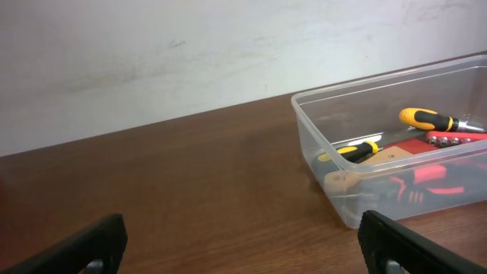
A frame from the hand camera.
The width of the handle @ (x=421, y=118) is 3.0 centimetres.
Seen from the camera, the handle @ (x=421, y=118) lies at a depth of 37.6 centimetres.
